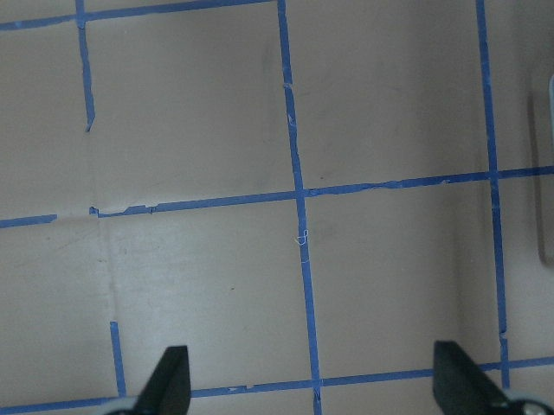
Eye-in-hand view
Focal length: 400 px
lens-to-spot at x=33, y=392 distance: 513 mm
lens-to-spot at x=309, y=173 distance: 496 mm
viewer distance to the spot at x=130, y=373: 510 mm
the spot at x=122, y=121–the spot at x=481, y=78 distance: 441 mm
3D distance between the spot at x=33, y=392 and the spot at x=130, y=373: 129 mm
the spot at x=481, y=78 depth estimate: 488 mm
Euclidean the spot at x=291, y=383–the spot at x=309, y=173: 267 mm
